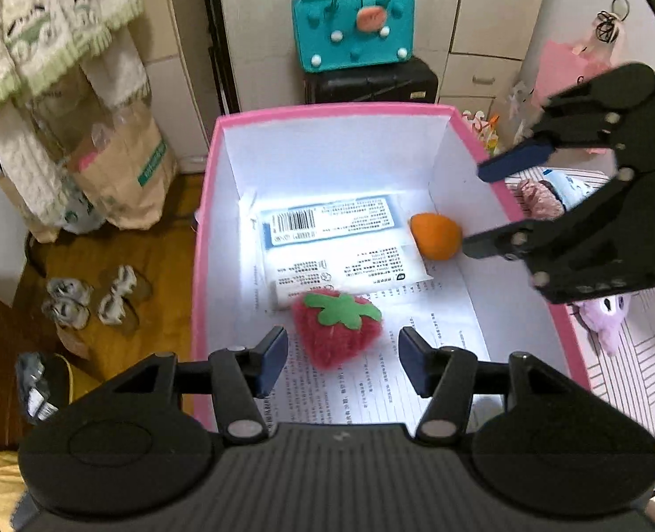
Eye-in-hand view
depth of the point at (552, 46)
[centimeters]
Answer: 66.6 centimeters
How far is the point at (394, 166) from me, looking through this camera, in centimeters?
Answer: 30.8 centimeters
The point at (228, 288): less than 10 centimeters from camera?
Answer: no
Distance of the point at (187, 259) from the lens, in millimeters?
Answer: 1084 millimeters
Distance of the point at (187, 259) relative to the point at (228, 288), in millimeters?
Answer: 949 millimeters
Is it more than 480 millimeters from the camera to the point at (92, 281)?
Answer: yes
